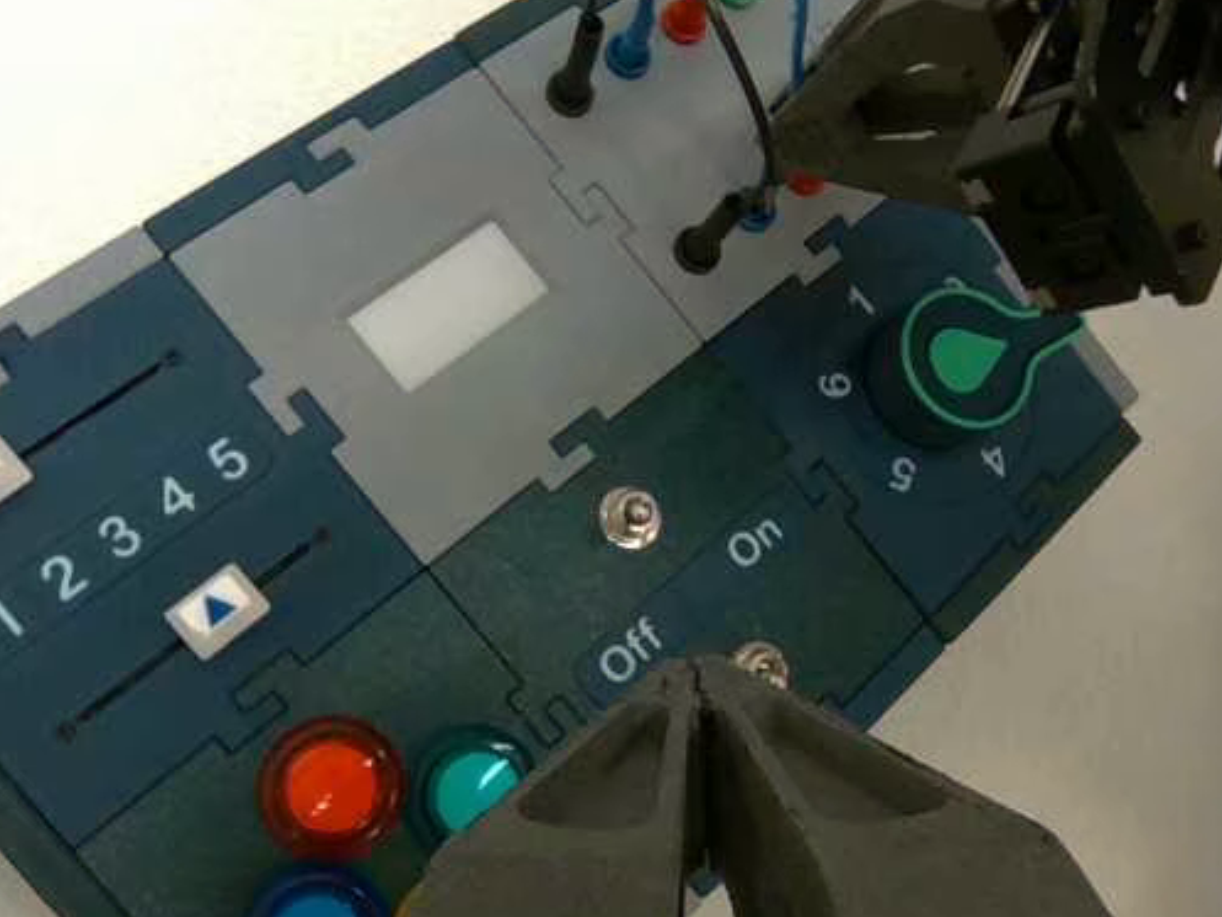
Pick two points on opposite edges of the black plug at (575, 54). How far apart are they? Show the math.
True size ≈ 2.6 cm
Opposite edges: (566, 116), (581, 17)
Apparent size = √((581 - 566)² + (116 - 17)²) = 100 px
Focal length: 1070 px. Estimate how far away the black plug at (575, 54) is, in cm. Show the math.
Depth = focal length × true size / apparent size = 1070 × 2.6 / 100 = 27.8 cm
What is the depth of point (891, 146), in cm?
24.5
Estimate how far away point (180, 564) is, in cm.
24.8
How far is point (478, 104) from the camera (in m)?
0.291
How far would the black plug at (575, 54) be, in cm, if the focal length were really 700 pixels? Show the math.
Depth = focal length × true size / apparent size = 700 × 2.6 / 100 = 18.2 cm
